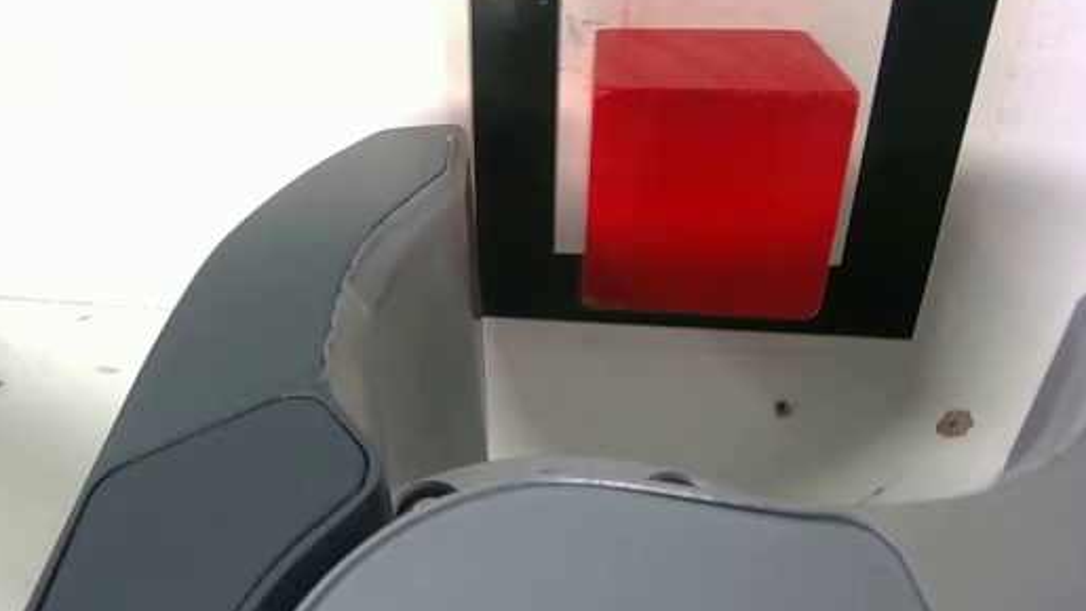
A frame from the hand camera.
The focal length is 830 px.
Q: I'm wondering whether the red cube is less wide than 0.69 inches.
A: No.
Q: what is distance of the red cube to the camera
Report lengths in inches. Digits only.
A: 5.2
